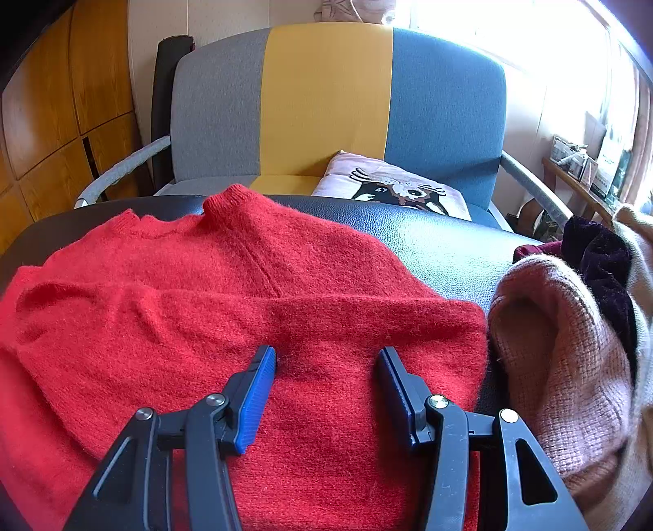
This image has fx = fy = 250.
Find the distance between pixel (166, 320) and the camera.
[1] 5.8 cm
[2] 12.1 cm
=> 2
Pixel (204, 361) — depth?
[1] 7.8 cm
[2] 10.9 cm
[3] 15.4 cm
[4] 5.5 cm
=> 2
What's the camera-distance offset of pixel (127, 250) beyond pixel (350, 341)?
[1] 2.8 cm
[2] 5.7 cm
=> 2
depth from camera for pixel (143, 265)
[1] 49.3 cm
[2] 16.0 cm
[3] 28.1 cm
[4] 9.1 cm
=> 2
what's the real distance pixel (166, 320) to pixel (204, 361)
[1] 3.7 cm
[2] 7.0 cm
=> 1
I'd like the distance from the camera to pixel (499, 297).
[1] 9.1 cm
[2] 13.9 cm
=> 2
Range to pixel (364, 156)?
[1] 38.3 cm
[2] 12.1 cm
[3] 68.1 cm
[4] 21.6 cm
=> 3
